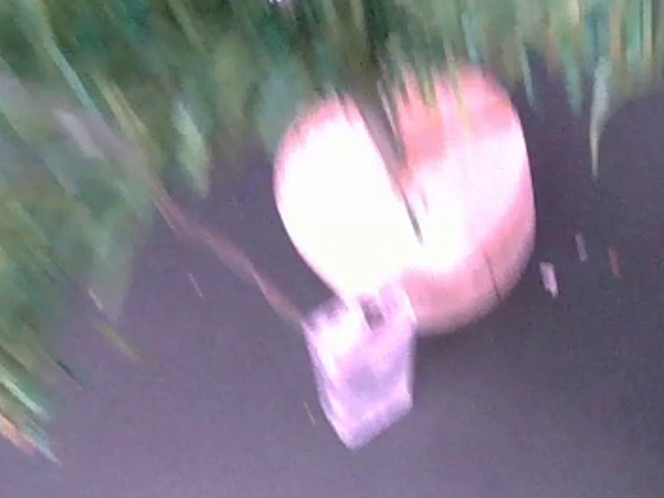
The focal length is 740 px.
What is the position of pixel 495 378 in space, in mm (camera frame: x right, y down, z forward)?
(65, 51, 289)

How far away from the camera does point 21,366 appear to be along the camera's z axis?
0.391 ft

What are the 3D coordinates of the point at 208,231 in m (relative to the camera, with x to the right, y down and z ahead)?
(-0.059, -0.008, 0.354)

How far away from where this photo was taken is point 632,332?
28.0cm

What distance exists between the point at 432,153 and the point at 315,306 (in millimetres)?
89

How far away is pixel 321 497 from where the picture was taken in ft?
0.96

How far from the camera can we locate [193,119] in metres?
0.14

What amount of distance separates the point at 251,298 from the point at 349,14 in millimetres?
197

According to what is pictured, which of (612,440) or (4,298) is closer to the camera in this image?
(4,298)

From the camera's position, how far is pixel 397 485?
0.934 feet

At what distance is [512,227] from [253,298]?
124mm

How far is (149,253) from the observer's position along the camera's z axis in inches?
14.14

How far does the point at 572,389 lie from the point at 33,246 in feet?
0.71

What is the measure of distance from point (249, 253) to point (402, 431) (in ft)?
0.36

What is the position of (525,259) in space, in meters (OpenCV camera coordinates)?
(0.079, 0.005, 0.302)

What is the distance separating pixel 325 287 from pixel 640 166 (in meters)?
0.14

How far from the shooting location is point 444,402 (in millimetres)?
291

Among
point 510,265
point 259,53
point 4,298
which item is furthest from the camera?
point 510,265

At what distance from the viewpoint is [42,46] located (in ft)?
0.41

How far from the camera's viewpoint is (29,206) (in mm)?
127

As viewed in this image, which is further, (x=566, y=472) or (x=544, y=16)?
(x=566, y=472)

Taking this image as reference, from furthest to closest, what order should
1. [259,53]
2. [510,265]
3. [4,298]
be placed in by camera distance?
[510,265] → [259,53] → [4,298]

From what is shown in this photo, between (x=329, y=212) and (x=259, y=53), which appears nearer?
(x=259, y=53)
